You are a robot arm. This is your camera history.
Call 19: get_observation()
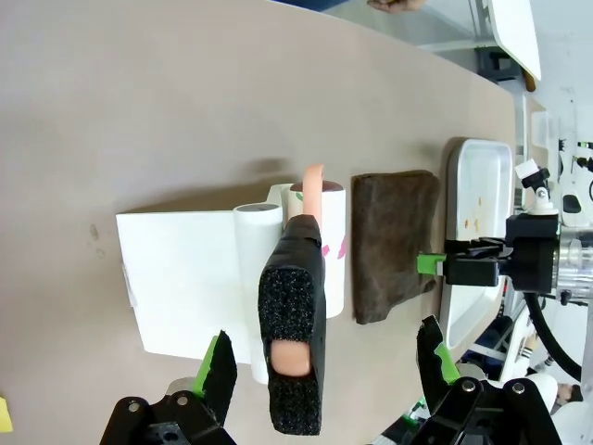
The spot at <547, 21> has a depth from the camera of 203.2 cm.
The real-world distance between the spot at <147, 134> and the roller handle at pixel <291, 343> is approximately 16.4 cm.
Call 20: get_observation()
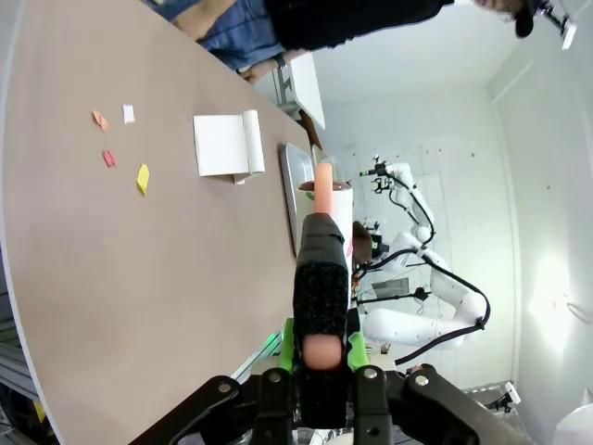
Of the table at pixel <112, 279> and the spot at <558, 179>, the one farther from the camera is the spot at <558, 179>.
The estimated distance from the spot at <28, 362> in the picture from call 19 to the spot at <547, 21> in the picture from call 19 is 368.7 cm.
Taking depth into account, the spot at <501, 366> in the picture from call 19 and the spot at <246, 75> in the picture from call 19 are 227.4 cm apart.
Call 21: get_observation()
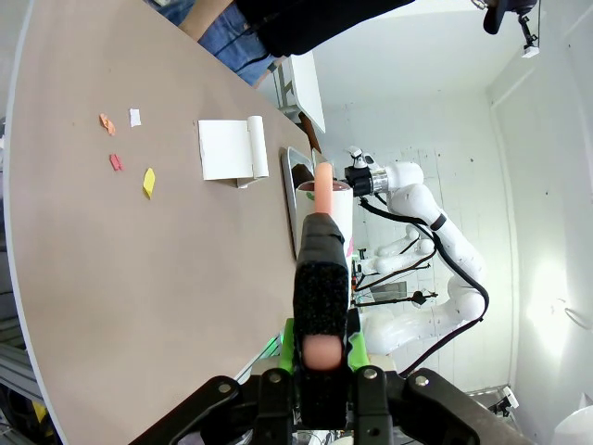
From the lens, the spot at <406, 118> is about 371.5 cm away.
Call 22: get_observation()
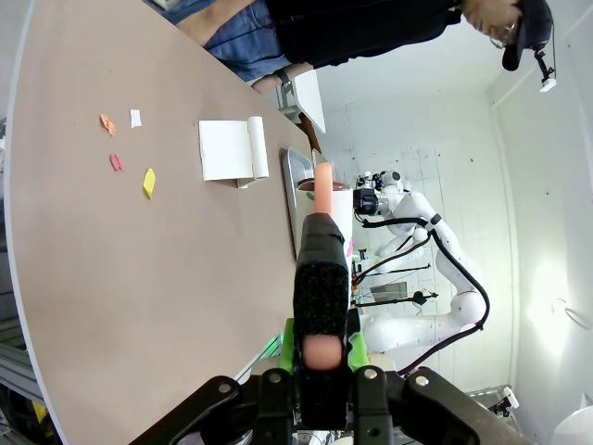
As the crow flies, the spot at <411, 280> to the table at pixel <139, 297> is 339.9 cm.
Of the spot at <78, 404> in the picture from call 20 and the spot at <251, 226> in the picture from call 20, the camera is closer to the spot at <78, 404> in the picture from call 20.
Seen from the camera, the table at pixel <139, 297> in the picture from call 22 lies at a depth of 35.4 cm.
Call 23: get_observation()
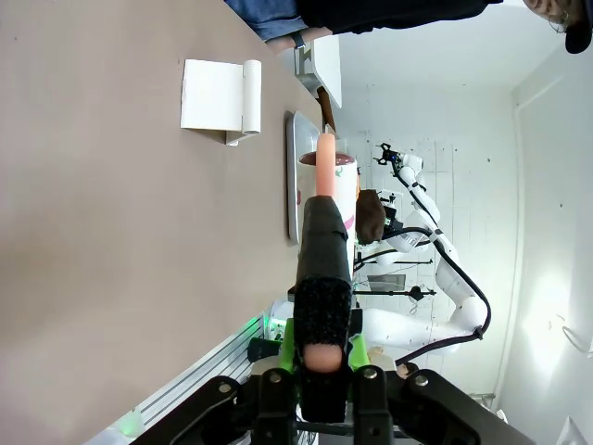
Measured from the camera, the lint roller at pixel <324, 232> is 13.3 cm away.
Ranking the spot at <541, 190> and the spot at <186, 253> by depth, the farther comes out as the spot at <541, 190>.
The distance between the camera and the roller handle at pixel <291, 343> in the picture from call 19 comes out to 11.8 cm.
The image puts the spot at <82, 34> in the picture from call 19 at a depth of 15.7 cm.
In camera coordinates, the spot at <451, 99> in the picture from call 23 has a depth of 337.9 cm.
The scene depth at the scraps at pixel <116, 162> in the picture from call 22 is 34.2 cm.
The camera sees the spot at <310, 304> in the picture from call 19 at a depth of 11.4 cm.
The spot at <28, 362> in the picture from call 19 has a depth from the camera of 16.2 cm.
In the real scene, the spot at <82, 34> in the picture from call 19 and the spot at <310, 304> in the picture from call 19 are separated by 20.9 cm, point to point.
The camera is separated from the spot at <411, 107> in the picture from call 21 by 367.4 cm.
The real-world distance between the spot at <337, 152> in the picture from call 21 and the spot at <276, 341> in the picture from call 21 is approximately 355.1 cm.
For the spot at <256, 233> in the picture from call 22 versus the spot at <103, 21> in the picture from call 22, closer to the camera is the spot at <103, 21> in the picture from call 22.
